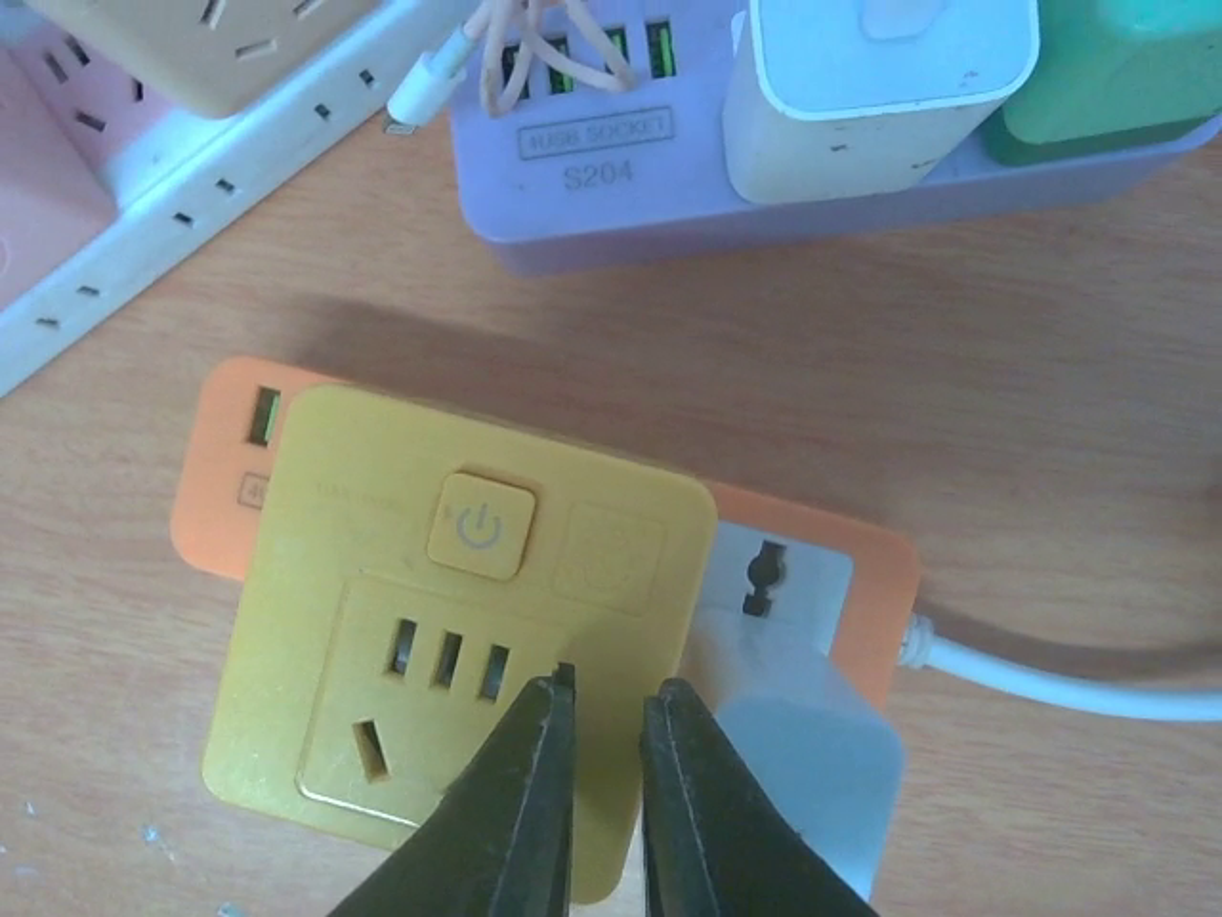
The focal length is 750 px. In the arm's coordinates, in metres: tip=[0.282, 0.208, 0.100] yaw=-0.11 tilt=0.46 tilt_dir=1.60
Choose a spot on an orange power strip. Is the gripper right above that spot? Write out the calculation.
Orange power strip: pixel (869, 574)
Spot straight below the gripper: (610, 718)
Offset right in the image ≈ 0.049 m
Offset up in the image ≈ 0.009 m
Image right, in the arm's axes = (cos(yaw), sin(yaw)) = (cos(-0.11), sin(-0.11)) = (0.994, -0.110)
Image up, in the arm's axes = (-sin(yaw), cos(yaw)) = (0.110, 0.994)
Move = offset right × image right + offset up × image up = 0.049 × (0.994, -0.110) + 0.009 × (0.110, 0.994) = (0.050, 0.004) m
New position = tip + move = (0.282, 0.208) + (0.050, 0.004) = (0.332, 0.212) m
Length of the move = √(0.050² + 0.004²) = 0.050 m
Lined up (within 0.02 m)? 0.050 ≥ 0.02, so no
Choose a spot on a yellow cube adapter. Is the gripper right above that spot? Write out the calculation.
Yellow cube adapter: pixel (459, 631)
Spot straight below the gripper: (610, 718)
Offset right in the image ≈ -0.019 m
Offset up in the image ≈ 0.011 m
Image right, in the arm's axes = (cos(yaw), sin(yaw)) = (cos(-0.11), sin(-0.11)) = (0.994, -0.110)
Image up, in the arm's axes = (-sin(yaw), cos(yaw)) = (0.110, 0.994)
Move = offset right × image right + offset up × image up = -0.019 × (0.994, -0.110) + 0.011 × (0.110, 0.994) = (-0.018, 0.013) m
New position = tip + move = (0.282, 0.208) + (-0.018, 0.013) = (0.264, 0.221) m
Length of the move = √((-0.018)² + 0.013²) = 0.022 m
Lined up (within 0.02 m)? 0.022 ≥ 0.02, so no
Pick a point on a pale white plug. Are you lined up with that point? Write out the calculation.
Pale white plug: pixel (793, 765)
Spot straight below the gripper: (610, 718)
Offset right in the image ≈ 0.024 m
Offset up in the image ≈ -0.008 m
Image right, in the arm's axes = (cos(yaw), sin(yaw)) = (cos(-0.11), sin(-0.11)) = (0.994, -0.110)
Image up, in the arm's axes = (-sin(yaw), cos(yaw)) = (0.110, 0.994)
Move = offset right × image right + offset up × image up = 0.024 × (0.994, -0.110) + (-0.008) × (0.110, 0.994) = (0.023, -0.011) m
New position = tip + move = (0.282, 0.208) + (0.023, -0.011) = (0.305, 0.197) m
Length of the move = √(0.023² + (-0.011)²) = 0.025 m
Lined up (within 0.02 m)? 0.025 ≥ 0.02, so no
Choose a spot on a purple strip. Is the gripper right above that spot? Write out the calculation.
Purple strip: pixel (650, 211)
Spot straight below the gripper: (610, 718)
Offset right in the image ≈ 0.004 m
Offset up in the image ≈ 0.085 m
Image right, in the arm's axes = (cos(yaw), sin(yaw)) = (cos(-0.11), sin(-0.11)) = (0.994, -0.110)
Image up, in the arm's axes = (-sin(yaw), cos(yaw)) = (0.110, 0.994)
Move = offset right × image right + offset up × image up = 0.004 × (0.994, -0.110) + 0.085 × (0.110, 0.994) = (0.013, 0.084) m
New position = tip + move = (0.282, 0.208) + (0.013, 0.084) = (0.295, 0.292) m
Length of the move = √(0.013² + 0.084²) = 0.085 m
Lined up (within 0.02 m)? 0.085 ≥ 0.02, so no
